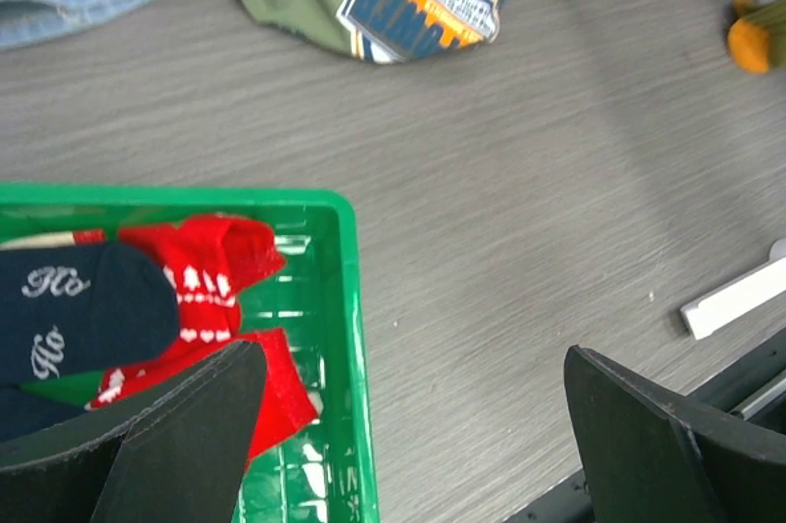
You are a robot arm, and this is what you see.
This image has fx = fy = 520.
To push the navy sock at column 80, row 319 off the farther of the photo's left and right edges, which side of it do I poke, left or right?
left
Using column numbers that increase to the right, is the column of the red sock at column 213, row 272 the bigger number compared with the navy sock at column 80, row 319?
yes
